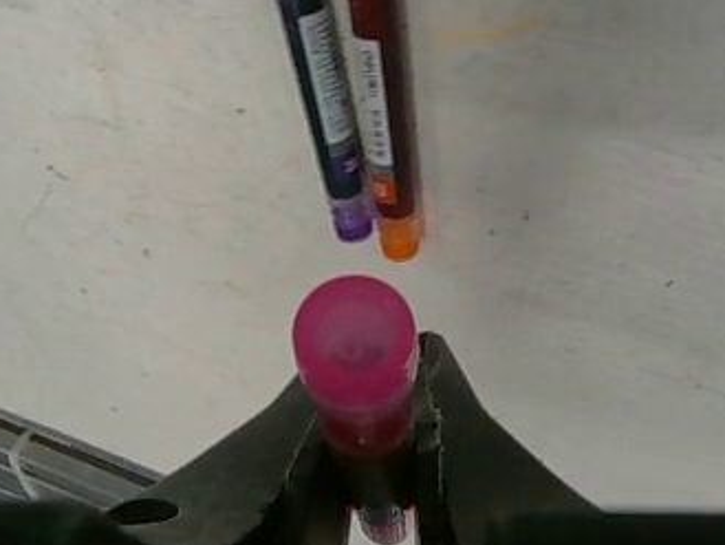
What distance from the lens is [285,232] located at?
0.228m

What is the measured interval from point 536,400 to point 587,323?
0.036 meters

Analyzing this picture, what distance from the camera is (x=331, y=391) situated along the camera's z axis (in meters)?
0.089

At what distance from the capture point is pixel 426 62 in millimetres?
173

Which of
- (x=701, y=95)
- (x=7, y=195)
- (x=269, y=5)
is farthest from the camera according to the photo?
(x=7, y=195)

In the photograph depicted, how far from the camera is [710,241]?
0.174 m

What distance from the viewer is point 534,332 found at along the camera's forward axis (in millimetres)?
214

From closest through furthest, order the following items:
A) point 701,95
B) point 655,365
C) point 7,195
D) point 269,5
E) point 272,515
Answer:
point 272,515, point 701,95, point 269,5, point 655,365, point 7,195

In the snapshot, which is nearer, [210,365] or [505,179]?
[505,179]

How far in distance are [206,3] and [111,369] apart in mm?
169

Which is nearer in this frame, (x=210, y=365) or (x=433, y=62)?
(x=433, y=62)

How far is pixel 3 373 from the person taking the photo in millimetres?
356

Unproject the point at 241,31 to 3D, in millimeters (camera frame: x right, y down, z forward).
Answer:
(-26, -52, 188)

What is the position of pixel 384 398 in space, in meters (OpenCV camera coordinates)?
(0.002, 0.013, 0.090)

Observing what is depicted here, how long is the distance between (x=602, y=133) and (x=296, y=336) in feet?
0.332

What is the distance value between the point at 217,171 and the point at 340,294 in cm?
13.9

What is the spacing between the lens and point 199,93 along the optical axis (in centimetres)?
20.6

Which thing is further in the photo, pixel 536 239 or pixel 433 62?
pixel 536 239

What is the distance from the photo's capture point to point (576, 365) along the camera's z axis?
21.6 cm

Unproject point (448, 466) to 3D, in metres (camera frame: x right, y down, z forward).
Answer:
(0.009, 0.020, 0.089)

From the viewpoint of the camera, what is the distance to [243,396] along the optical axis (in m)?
0.292

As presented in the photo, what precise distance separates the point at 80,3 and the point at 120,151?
0.042 meters

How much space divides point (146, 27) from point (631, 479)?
0.173 m
